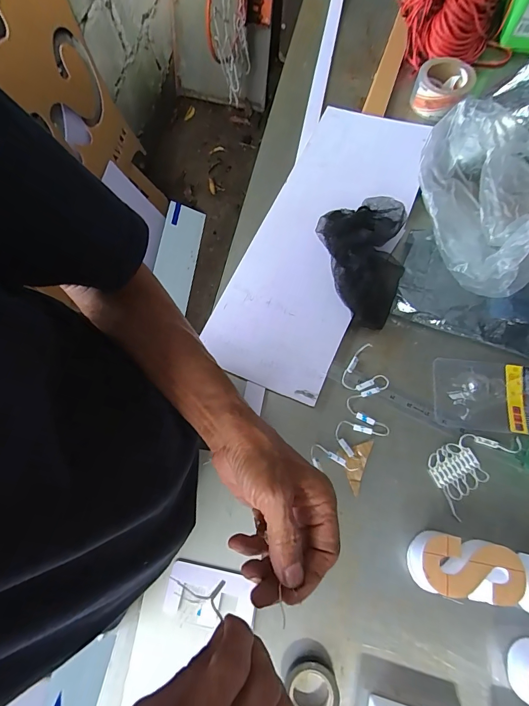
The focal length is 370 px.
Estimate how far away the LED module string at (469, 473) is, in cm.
49.8
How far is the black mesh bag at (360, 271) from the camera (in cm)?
57.5
